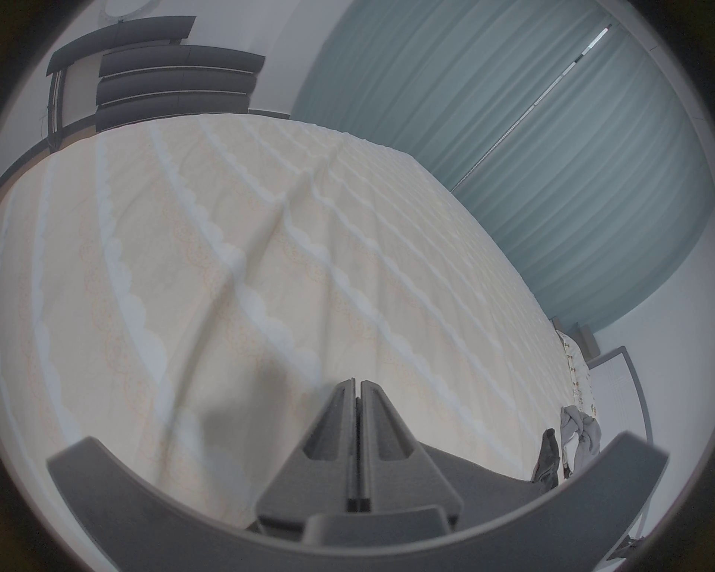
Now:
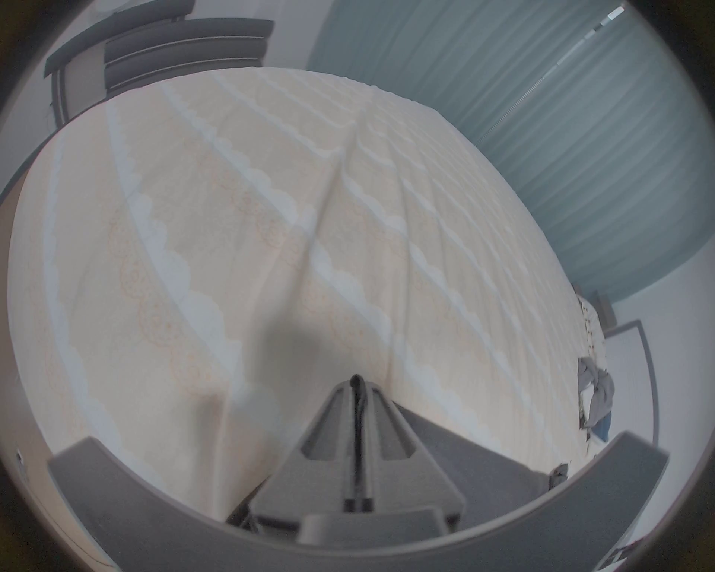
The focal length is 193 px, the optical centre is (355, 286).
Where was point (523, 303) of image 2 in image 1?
[492, 393]
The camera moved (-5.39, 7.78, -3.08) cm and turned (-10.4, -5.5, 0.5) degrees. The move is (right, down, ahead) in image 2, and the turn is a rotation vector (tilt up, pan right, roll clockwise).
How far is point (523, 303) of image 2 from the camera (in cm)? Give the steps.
In image 1: (492, 393)
Lens distortion: too large to triangulate
Estimated depth ~ 24.0 cm
